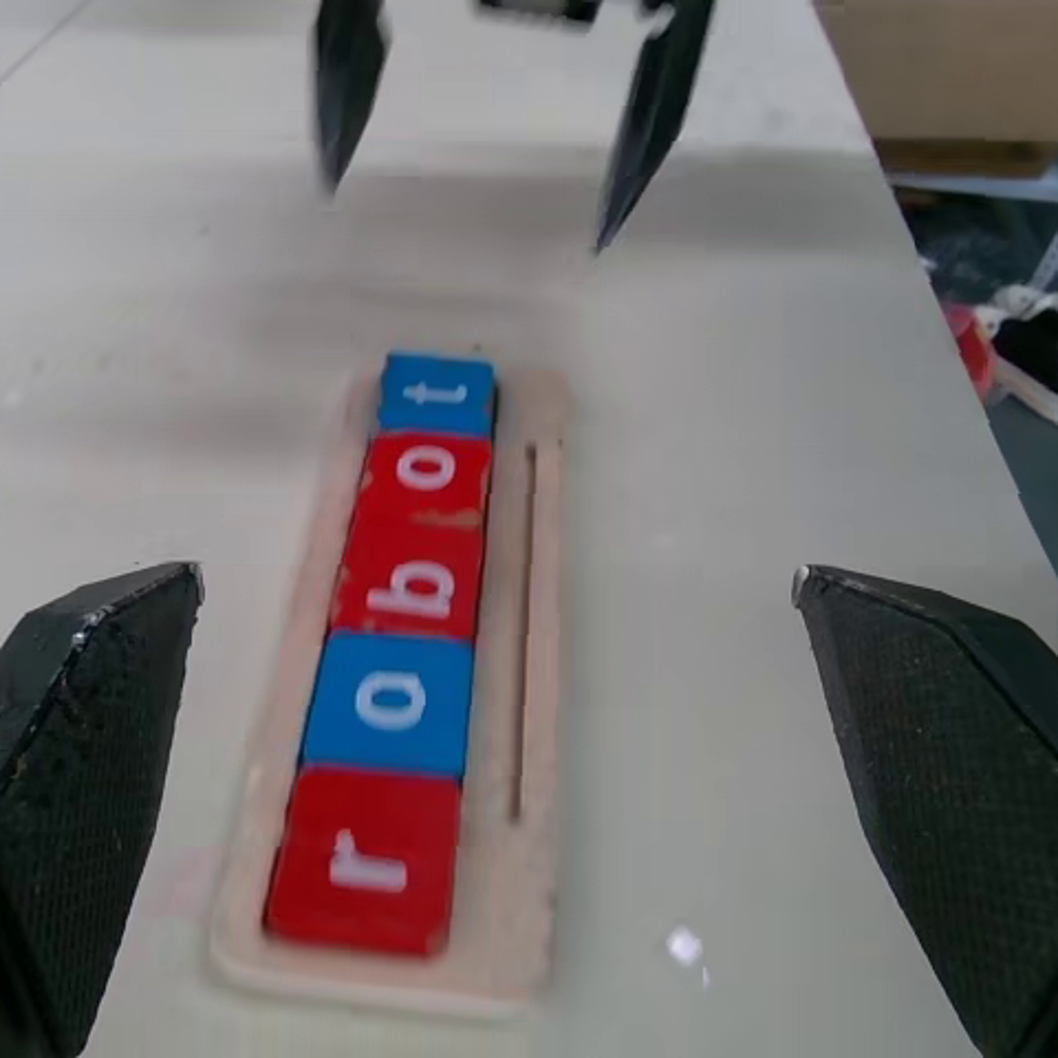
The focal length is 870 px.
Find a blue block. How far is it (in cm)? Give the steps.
Pixel: (389, 710)
Endpoints: (314, 695), (468, 711)
Apparent size = √((468 - 314)² + (711 - 695)²) = 155 px
Real size ≈ 3.1 cm
Distance from the camera = focal length · real size / apparent size = 870 · 3.1 / 155 = 17.4 cm
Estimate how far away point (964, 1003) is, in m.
0.069
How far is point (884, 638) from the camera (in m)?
0.083
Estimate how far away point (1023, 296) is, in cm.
133.1
